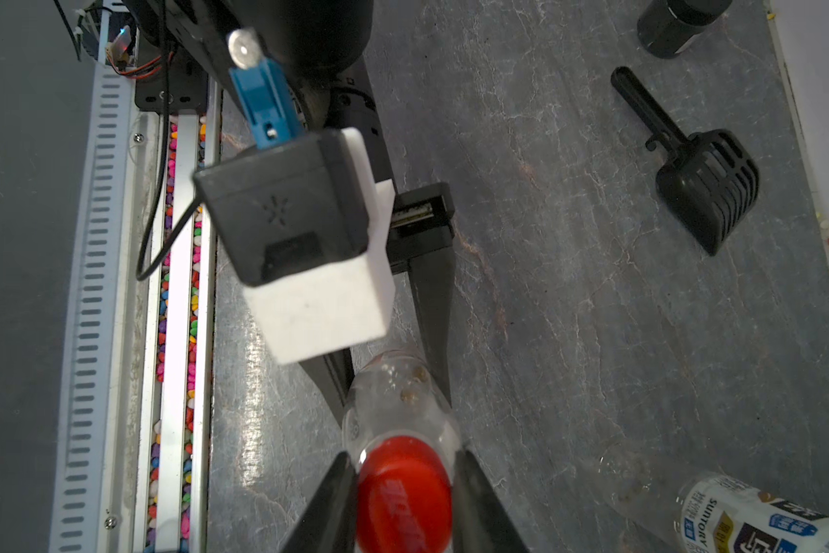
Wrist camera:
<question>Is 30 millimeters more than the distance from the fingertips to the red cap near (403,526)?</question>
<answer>Yes</answer>
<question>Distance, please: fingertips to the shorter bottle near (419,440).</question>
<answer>1.0 centimeters</answer>
